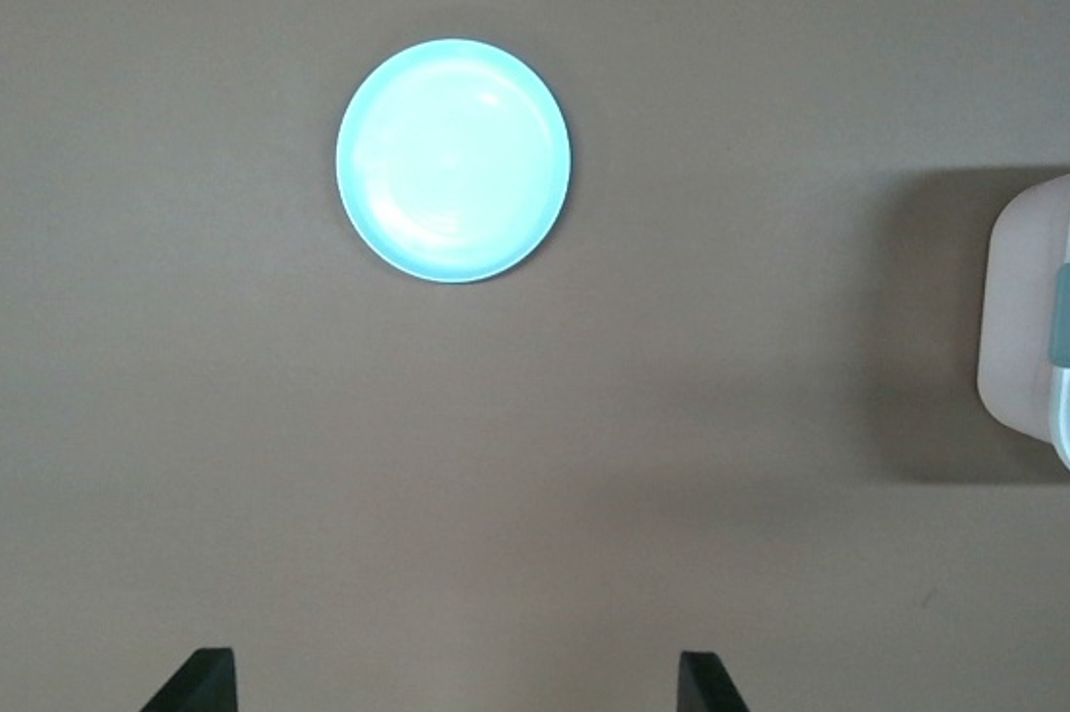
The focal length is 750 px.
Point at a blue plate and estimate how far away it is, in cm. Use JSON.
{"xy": [451, 136], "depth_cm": 59.8}
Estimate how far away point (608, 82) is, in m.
0.593
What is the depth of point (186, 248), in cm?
62.7
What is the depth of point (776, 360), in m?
0.622
